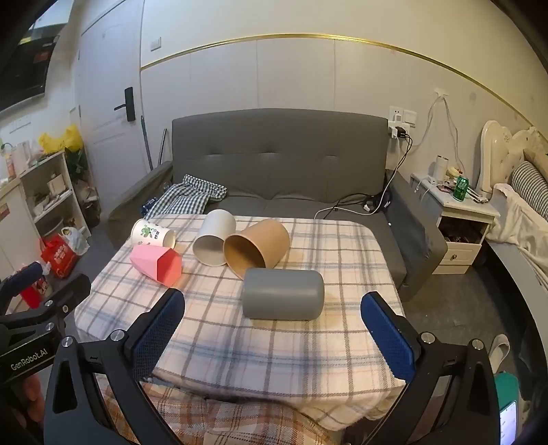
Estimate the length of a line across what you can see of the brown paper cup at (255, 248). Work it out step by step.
True size: about 11.5 cm
Opposite edges: (227, 262), (288, 234)
Size in the image = sqrt((288 - 227)^2 + (262 - 234)^2) = 67 px
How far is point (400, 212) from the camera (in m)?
0.757
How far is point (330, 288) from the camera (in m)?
0.327
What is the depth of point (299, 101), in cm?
92.0
